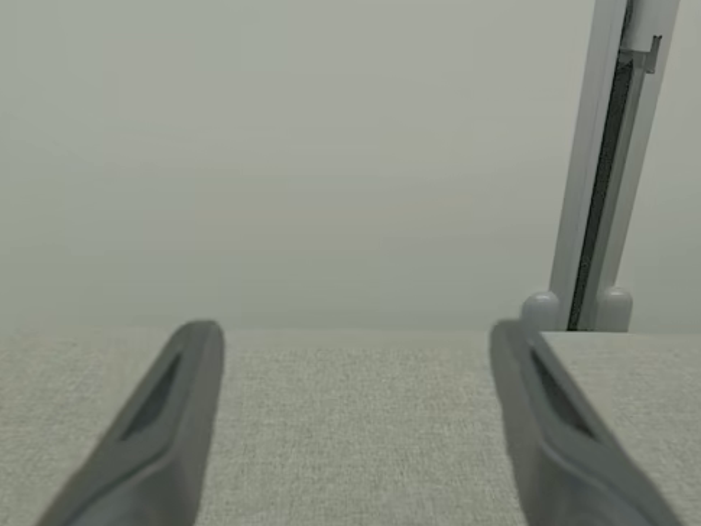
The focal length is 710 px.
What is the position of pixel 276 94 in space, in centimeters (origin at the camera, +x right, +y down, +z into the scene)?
(-7.1, -16.2, 70.1)

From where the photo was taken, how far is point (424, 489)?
0.952 ft

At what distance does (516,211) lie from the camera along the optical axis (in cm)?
74.9

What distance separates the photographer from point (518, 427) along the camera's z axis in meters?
0.090

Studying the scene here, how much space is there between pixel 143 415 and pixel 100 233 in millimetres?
711

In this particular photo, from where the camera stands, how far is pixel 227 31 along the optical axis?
678mm

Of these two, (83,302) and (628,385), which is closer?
(628,385)

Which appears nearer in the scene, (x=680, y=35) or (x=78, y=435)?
(x=78, y=435)

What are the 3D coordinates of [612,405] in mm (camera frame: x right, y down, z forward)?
(137, 74, 355)

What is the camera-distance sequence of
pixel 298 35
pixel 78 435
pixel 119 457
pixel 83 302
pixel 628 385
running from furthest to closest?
pixel 83 302 → pixel 298 35 → pixel 628 385 → pixel 78 435 → pixel 119 457

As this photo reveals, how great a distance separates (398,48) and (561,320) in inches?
14.04

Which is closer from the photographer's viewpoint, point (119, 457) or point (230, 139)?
point (119, 457)

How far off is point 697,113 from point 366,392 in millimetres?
541

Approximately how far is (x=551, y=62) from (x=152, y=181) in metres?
0.412

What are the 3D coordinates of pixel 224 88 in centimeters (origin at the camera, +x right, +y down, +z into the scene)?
(-12.0, -16.6, 69.9)

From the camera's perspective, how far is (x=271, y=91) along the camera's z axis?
0.700 meters

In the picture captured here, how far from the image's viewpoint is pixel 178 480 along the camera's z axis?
0.256ft

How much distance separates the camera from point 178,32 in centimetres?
67.9

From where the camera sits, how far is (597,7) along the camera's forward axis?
0.672m

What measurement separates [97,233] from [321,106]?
0.890 ft

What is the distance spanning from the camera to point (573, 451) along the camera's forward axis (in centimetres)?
7.9

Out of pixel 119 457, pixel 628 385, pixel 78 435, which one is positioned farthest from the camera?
pixel 628 385

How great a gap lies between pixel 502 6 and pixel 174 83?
317 millimetres
